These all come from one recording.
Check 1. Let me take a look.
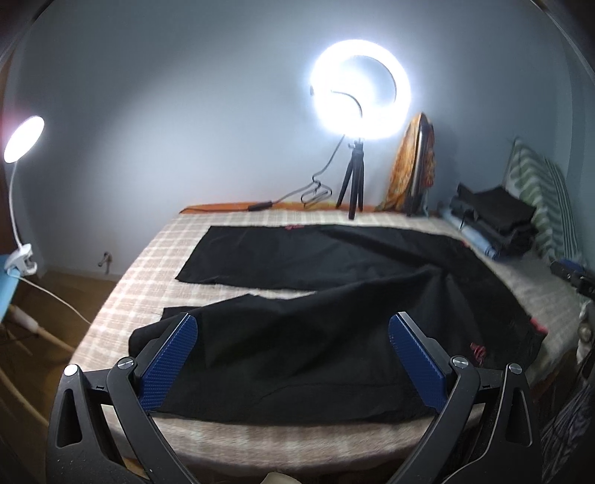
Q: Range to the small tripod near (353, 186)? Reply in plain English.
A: From the lens, the small tripod near (353, 186) is about 563 mm away.
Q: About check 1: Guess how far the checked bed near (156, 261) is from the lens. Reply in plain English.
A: Along the camera's viewing axis, the checked bed near (156, 261) is 396 mm out.
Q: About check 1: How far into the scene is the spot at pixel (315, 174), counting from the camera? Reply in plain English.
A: The spot at pixel (315, 174) sits 614 mm from the camera.
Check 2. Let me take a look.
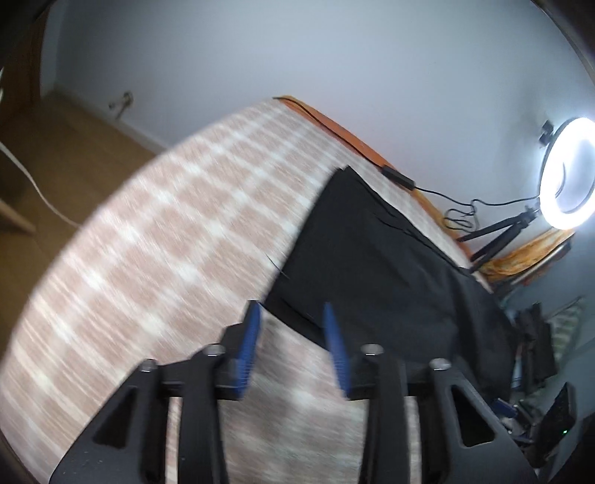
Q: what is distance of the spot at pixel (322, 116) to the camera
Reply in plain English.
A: The spot at pixel (322, 116) has a depth from the camera of 355 mm.
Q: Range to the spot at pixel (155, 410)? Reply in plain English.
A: From where the picture was taken, the spot at pixel (155, 410) is about 48 mm away.
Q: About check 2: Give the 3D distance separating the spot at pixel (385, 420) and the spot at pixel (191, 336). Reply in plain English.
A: The vector from the spot at pixel (385, 420) to the spot at pixel (191, 336) has a length of 105 mm.
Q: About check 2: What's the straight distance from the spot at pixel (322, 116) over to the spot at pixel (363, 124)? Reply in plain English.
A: Straight-line distance, the spot at pixel (322, 116) to the spot at pixel (363, 124): 75 mm.
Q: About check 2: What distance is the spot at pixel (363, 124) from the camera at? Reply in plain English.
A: The camera sees the spot at pixel (363, 124) at a depth of 355 mm.
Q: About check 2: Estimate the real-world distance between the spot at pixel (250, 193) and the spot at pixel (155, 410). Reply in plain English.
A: The segment joining the spot at pixel (250, 193) and the spot at pixel (155, 410) has a length of 165 mm.
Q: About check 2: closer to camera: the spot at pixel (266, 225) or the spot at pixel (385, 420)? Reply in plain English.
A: Comparing how far the spot at pixel (266, 225) and the spot at pixel (385, 420) are from the camera, the nearer is the spot at pixel (385, 420).
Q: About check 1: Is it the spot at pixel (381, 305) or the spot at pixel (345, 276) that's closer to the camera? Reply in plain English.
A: Between the spot at pixel (381, 305) and the spot at pixel (345, 276), the lens is nearest to the spot at pixel (381, 305).
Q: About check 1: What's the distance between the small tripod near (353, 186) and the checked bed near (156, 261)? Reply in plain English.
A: The small tripod near (353, 186) and the checked bed near (156, 261) are 494 mm apart.
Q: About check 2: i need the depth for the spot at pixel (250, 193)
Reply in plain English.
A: Seen from the camera, the spot at pixel (250, 193) lies at a depth of 182 mm.
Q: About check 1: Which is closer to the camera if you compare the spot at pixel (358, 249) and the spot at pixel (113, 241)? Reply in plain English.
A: Comparing the spot at pixel (358, 249) with the spot at pixel (113, 241), the nearer to the camera is the spot at pixel (358, 249).
